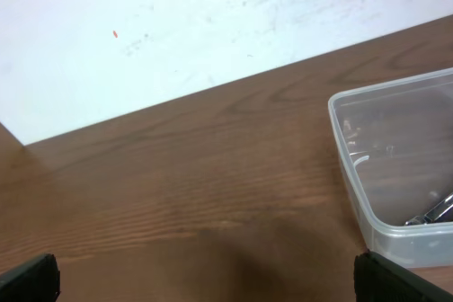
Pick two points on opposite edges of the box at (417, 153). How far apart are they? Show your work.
Physical size ≈ 20.2 cm
Edges: (413, 77), (423, 266)
Size in the image = √((423 − 413)² + (266 − 77)²) = 189 px
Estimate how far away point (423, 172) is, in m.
0.350
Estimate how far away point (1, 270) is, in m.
0.458
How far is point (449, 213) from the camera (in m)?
0.307
